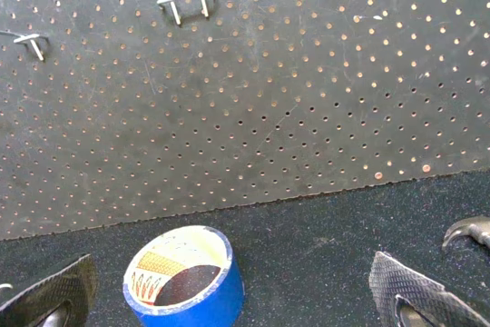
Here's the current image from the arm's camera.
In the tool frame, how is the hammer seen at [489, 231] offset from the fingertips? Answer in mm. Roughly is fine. 211 mm to the right, 90 mm down, 121 mm forward
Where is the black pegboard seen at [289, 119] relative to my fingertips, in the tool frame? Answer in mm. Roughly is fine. 55 mm to the right, 32 mm down, 230 mm forward
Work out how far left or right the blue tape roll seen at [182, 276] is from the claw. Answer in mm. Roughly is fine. 53 mm to the left
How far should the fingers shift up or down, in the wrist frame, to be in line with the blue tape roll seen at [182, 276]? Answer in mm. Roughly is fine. 161 mm down
